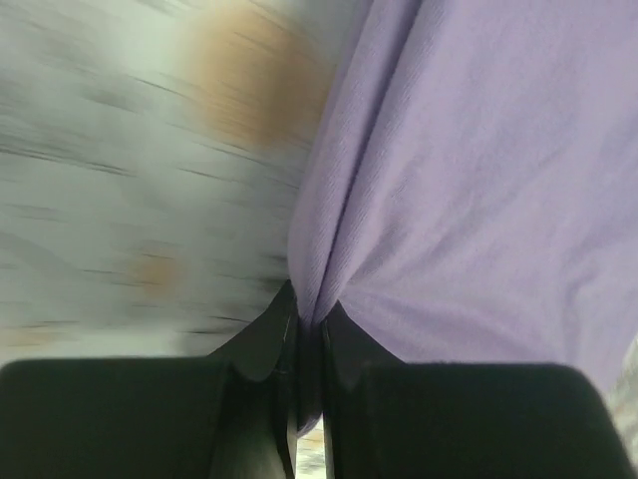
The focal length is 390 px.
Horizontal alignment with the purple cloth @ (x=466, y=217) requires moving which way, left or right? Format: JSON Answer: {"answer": "right"}
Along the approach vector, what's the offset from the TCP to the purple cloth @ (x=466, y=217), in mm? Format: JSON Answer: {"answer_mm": 26}
